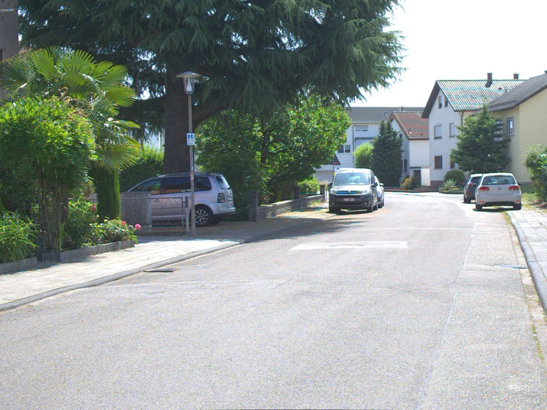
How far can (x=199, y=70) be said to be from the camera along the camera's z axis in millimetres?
33285

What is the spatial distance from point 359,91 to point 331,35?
2.43 meters

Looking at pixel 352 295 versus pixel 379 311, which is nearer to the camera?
pixel 379 311

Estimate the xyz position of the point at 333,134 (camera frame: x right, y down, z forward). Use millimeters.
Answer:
(2604, -3050, 50942)

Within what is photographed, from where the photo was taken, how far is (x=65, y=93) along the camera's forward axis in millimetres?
22266

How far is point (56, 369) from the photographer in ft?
30.8

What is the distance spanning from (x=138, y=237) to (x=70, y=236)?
3790mm

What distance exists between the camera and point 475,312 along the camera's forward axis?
1301 centimetres

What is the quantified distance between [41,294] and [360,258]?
6561mm

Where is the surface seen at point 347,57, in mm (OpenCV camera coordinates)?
(2131, -4234, 33906)

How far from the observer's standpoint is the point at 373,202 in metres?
46.2

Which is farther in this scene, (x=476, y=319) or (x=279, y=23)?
(x=279, y=23)

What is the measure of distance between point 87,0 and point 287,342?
23.9 meters

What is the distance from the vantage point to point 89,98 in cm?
2318

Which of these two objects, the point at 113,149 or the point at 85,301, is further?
the point at 113,149

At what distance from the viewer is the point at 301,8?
31.6 m

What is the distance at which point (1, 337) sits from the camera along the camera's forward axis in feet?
38.8

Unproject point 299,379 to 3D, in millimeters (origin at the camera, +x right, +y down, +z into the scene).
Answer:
(198, 1295, 8734)

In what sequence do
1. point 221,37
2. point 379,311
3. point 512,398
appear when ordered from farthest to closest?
point 221,37 > point 379,311 > point 512,398

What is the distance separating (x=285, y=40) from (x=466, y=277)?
1997 cm

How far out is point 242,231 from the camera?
104ft

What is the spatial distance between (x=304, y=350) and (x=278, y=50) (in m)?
23.8

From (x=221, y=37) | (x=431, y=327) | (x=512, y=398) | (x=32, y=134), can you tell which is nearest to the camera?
(x=512, y=398)
